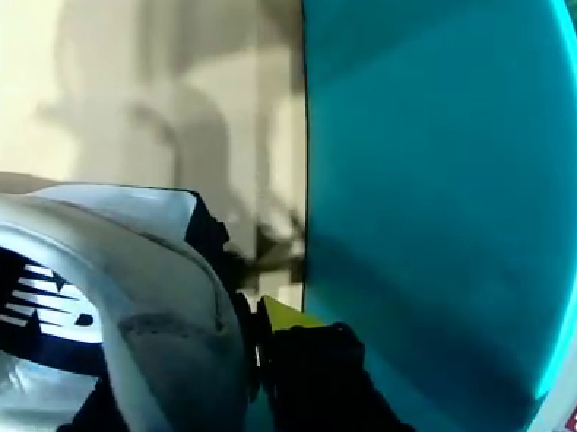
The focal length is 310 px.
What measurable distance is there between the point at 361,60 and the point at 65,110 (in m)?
0.143

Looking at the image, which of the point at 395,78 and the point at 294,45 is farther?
the point at 294,45

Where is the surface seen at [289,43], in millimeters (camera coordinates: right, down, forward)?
(3, -94, 151)

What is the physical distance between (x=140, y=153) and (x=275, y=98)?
0.242ft

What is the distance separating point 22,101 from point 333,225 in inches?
6.91

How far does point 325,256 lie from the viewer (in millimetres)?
149

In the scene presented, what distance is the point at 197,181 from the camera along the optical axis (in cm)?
14.5

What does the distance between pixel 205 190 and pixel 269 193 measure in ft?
0.106

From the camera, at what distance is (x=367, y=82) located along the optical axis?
0.356ft

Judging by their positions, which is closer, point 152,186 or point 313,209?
point 152,186

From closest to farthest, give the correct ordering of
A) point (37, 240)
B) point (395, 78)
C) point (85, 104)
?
point (37, 240)
point (395, 78)
point (85, 104)

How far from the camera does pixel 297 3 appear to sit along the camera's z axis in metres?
0.150

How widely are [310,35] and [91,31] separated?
0.120m

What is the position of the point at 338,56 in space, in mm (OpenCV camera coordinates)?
(24, -71, 125)

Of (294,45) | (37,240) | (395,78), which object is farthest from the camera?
(294,45)

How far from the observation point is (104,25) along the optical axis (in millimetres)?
119

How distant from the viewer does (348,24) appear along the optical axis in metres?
0.113

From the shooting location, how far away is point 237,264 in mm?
156

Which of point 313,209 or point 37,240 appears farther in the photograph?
point 313,209

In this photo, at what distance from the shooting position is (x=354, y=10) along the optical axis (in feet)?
0.351

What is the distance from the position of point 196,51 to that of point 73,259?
0.395 ft

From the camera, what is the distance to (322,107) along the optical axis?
14.4 centimetres

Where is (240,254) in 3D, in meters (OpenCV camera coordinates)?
(-0.024, 0.020, 0.155)
